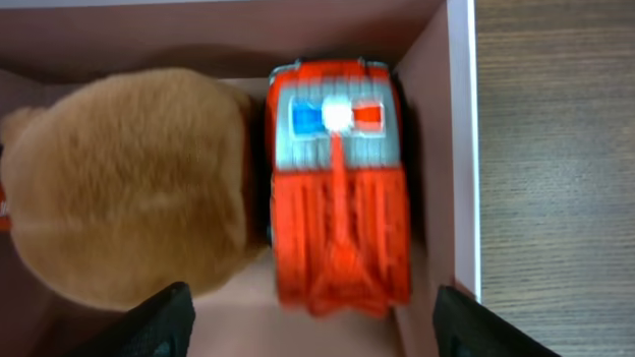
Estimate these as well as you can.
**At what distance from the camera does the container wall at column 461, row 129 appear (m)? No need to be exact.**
0.09

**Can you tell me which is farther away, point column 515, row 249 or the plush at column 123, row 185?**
point column 515, row 249

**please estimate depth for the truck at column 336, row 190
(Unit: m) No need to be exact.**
0.11

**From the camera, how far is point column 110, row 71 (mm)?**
154

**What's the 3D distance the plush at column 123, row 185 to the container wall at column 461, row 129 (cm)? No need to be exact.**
10

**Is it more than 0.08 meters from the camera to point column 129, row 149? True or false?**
True.

